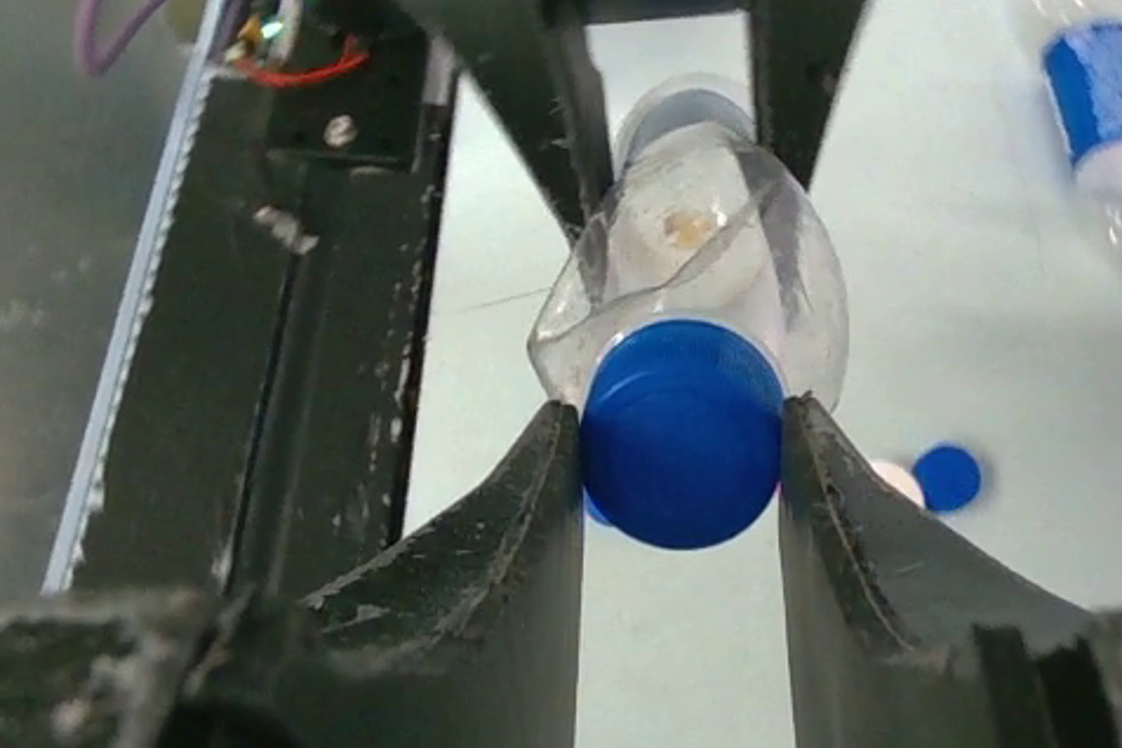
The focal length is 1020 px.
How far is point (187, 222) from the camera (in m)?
0.47
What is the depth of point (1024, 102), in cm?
58.0
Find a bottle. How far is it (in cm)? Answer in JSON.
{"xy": [690, 328], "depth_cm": 14.3}
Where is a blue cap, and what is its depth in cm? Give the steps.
Position in the image: (683, 412)
Edge pixels: (682, 321), (682, 549)
Apparent span = 549 − 321 = 228 px
Physical span ≈ 3.1 cm
Depth = focal length × physical span / apparent span = 1020 × 3.1 / 228 = 13.9 cm
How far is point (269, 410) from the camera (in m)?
0.44
